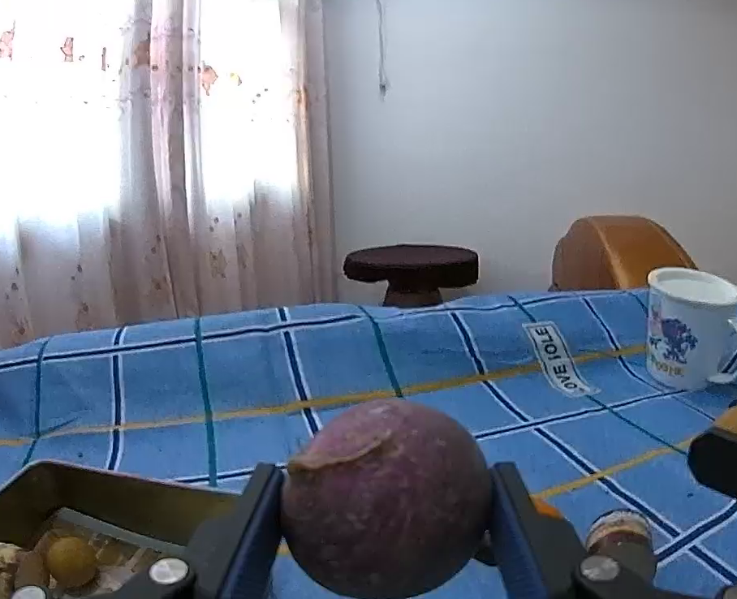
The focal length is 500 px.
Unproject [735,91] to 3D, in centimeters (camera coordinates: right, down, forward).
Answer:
(192.0, -117.4, 193.7)

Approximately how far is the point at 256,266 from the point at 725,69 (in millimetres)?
2601

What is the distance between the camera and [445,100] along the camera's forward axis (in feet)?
7.923

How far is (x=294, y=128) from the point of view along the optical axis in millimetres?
2209

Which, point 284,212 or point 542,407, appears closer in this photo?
point 542,407

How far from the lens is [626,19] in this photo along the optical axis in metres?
2.036

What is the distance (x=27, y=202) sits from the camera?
0.980 m

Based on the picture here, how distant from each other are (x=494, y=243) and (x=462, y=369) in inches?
86.23

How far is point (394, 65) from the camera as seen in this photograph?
7.990ft

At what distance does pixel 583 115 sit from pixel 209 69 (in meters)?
1.770

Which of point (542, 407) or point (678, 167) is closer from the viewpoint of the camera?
point (542, 407)

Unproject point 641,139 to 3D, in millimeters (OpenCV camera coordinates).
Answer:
(1375, -852, 2169)

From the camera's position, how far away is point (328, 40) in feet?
8.137

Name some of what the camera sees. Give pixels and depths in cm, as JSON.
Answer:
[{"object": "dark stool", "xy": [411, 269], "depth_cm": 208.9}, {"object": "brown longan", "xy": [72, 562], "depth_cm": 18.9}, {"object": "round purple passion fruit", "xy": [387, 501], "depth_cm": 8.8}]

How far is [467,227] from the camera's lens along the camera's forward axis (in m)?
2.526

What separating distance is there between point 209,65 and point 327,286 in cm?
128.2

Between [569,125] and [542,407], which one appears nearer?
[542,407]

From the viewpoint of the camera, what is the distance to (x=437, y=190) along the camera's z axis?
252.7cm
